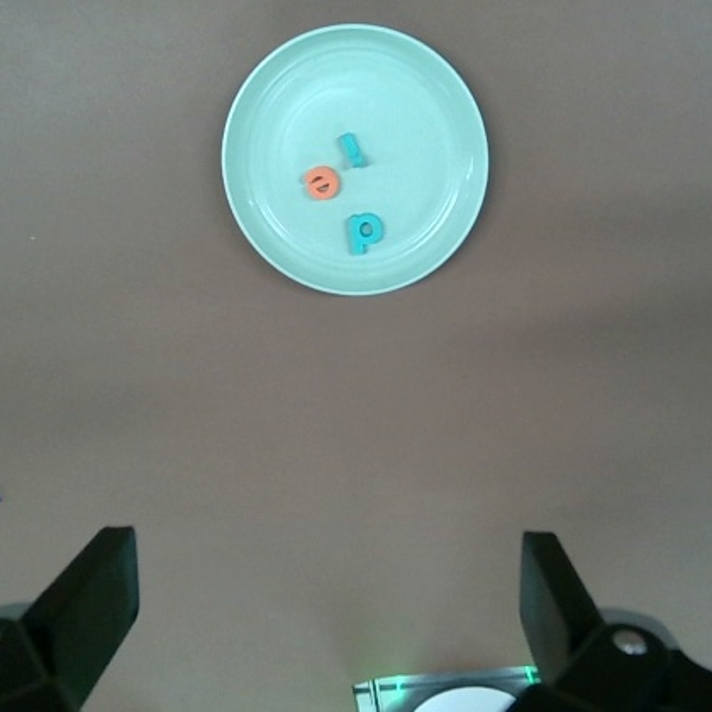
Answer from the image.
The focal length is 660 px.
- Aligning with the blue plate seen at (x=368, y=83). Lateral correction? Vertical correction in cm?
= 0.6 right, 18.8 up
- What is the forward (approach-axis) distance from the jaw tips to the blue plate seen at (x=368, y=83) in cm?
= 35.1
